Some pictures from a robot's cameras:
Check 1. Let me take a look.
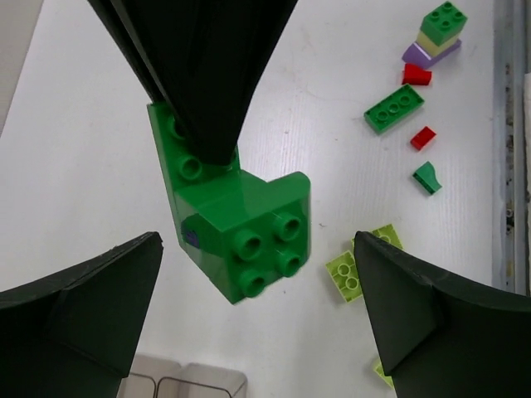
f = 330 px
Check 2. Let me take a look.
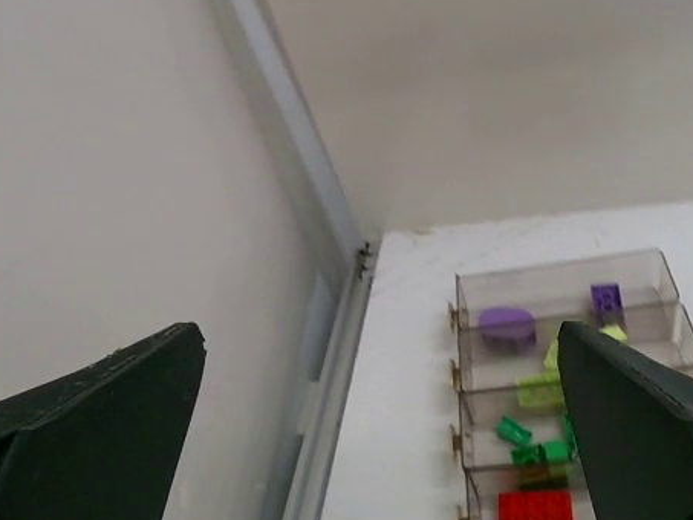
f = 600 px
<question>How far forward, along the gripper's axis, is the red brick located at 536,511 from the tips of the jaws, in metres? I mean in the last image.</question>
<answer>0.081</answer>
